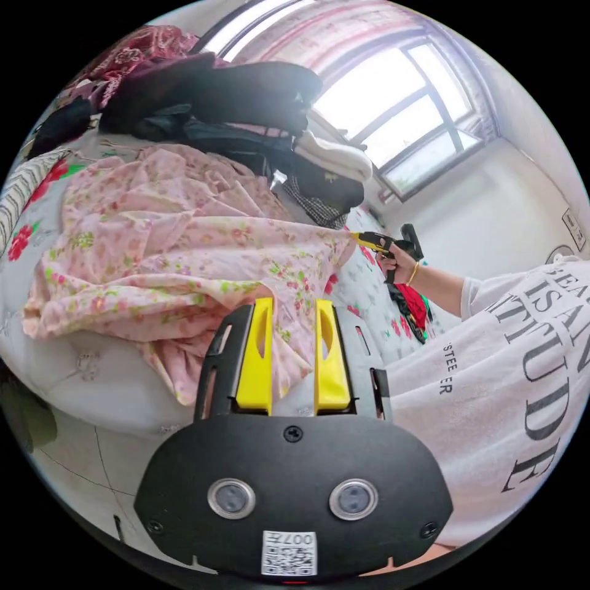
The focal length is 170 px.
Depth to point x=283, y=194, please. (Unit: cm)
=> Its depth is about 60.5 cm.
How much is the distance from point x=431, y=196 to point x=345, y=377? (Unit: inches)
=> About 107.7 in.
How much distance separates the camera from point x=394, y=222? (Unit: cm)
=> 207.0 cm, roughly.
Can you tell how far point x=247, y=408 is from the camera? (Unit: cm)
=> Estimated at 6.0 cm.
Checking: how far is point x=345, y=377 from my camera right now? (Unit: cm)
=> That's 7.1 cm.
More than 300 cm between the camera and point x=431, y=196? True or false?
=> False
